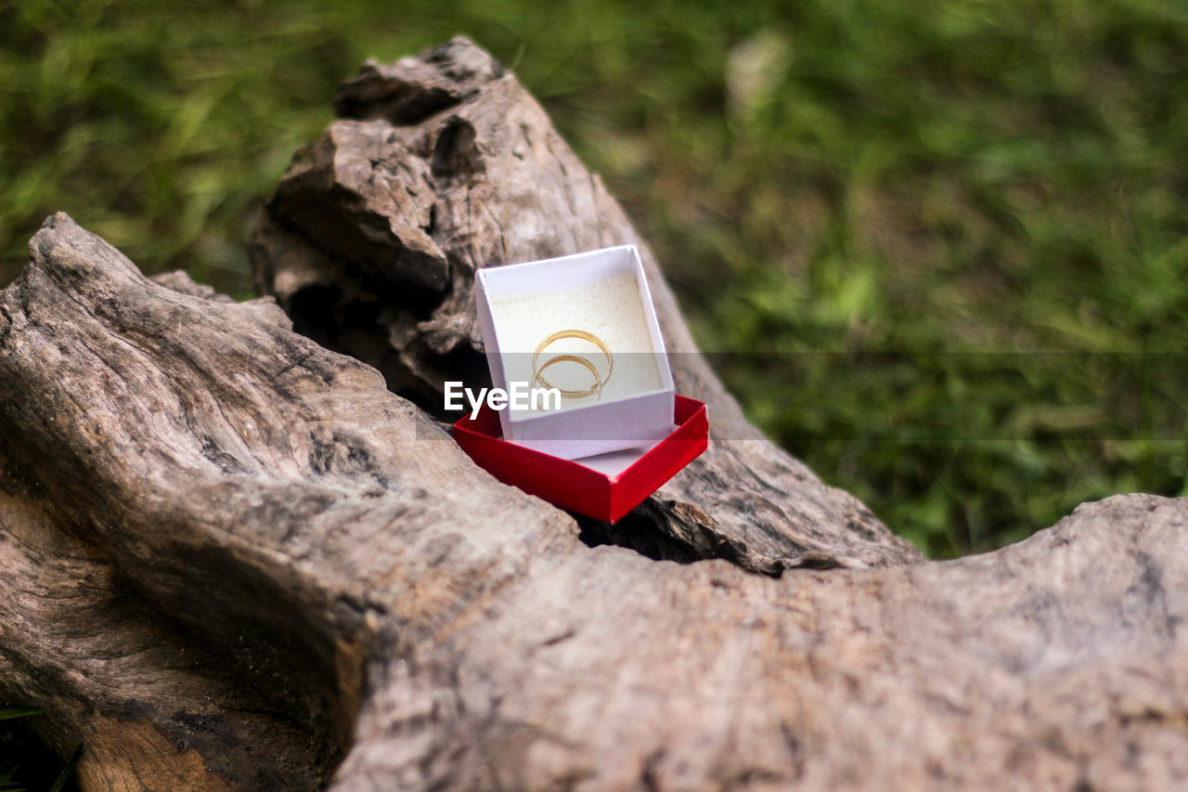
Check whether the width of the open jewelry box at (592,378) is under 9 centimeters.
yes
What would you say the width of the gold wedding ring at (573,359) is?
Roughly 2.0 centimeters.
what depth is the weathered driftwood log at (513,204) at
That's 37.4 centimeters.
